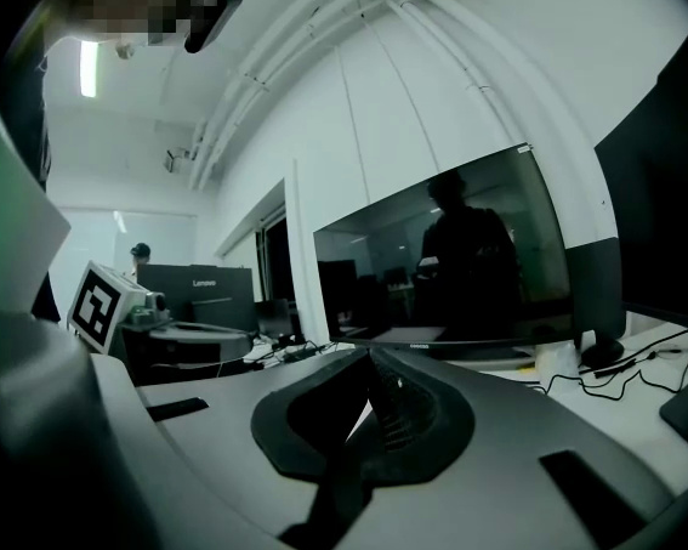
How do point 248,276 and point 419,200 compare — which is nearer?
point 419,200

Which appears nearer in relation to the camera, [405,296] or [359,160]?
[405,296]

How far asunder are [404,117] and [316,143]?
1.818ft

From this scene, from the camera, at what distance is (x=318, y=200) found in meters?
0.91

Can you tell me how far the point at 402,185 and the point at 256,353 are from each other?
1.01m

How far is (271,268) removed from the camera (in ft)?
5.65

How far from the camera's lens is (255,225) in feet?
5.86

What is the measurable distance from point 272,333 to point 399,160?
3.696 ft

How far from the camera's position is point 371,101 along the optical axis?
65.5 cm

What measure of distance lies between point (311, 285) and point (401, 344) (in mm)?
659

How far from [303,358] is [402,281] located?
535 millimetres

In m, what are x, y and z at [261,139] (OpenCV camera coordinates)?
(-0.841, -1.290, 1.464)

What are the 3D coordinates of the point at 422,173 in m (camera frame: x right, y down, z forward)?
(0.271, -0.358, 0.548)

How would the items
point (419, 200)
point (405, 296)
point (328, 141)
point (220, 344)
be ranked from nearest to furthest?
point (220, 344) < point (419, 200) < point (405, 296) < point (328, 141)

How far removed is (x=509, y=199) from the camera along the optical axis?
0.23 metres

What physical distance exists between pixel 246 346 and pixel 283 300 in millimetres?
840

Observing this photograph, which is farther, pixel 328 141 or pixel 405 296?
pixel 328 141

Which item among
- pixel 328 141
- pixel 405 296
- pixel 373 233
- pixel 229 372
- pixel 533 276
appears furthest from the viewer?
pixel 328 141

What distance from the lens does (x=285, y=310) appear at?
0.96 m

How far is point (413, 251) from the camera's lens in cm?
37.1

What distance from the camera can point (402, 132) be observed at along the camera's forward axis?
579 mm

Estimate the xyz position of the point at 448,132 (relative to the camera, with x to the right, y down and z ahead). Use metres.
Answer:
(0.349, -0.492, 0.464)

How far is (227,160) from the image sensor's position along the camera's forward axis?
2228 millimetres
